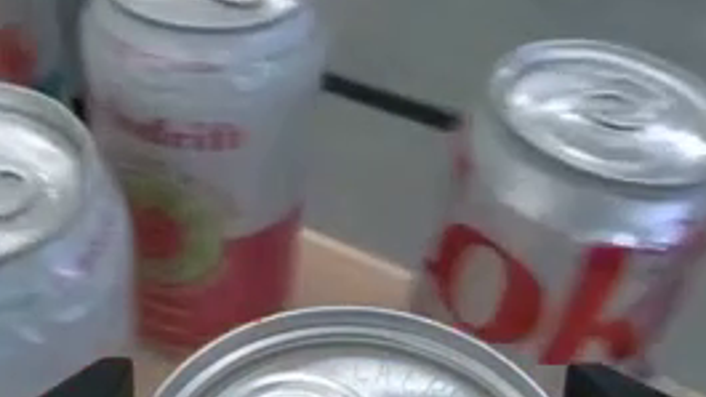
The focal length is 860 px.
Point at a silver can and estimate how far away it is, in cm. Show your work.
Position in the image: (584, 217)
Edges: (456, 149), (693, 270)
Apparent size = √((693 − 456)² + (270 − 149)²) = 266 px
Physical size ≈ 6.0 cm
Distance = focal length × physical size ÷ apparent size = 860 × 6.0 ÷ 266 = 19.4 cm
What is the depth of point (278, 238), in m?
0.264
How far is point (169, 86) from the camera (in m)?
0.215
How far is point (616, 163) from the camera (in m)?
0.185
